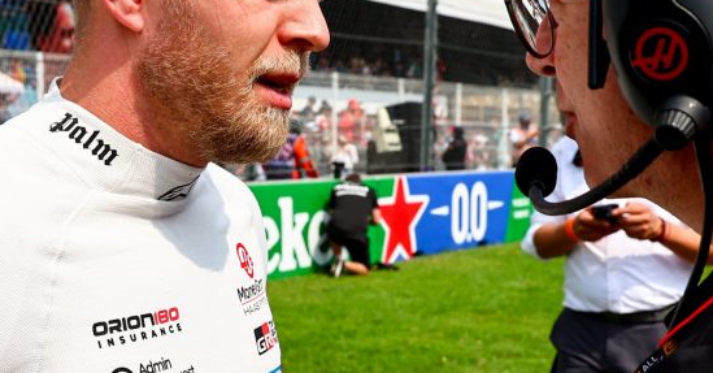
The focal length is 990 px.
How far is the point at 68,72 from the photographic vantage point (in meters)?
1.85

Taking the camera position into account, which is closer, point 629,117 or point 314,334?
point 629,117

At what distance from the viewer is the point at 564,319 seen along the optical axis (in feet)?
13.1

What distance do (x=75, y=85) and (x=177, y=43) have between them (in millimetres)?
238

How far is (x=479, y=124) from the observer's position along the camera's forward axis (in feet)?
46.1

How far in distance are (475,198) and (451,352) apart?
647cm

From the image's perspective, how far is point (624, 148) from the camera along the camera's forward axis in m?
1.14

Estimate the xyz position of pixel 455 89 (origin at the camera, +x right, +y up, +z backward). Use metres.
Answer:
(1.33, 1.31, -13.28)

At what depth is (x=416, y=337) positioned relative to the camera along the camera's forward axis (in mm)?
8061

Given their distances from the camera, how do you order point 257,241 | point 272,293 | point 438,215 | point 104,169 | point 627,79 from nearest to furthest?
point 627,79
point 104,169
point 257,241
point 272,293
point 438,215

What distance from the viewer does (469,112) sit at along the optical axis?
13740 mm

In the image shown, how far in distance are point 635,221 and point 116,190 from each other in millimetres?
2438

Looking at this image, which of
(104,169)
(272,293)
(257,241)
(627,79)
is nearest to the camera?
(627,79)

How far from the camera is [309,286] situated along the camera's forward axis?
33.9ft

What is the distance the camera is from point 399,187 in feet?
39.9

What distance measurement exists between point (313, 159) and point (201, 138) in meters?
9.71

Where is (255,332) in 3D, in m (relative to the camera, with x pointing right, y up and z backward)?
(-0.20, -0.28, -1.92)

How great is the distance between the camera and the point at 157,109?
1.75 meters

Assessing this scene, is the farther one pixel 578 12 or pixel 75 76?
pixel 75 76

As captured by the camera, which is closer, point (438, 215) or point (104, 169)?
point (104, 169)

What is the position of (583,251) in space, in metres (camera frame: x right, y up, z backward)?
(0.91, -0.26, -3.97)

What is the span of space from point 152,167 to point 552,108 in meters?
15.1

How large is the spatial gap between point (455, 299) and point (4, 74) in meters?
4.62
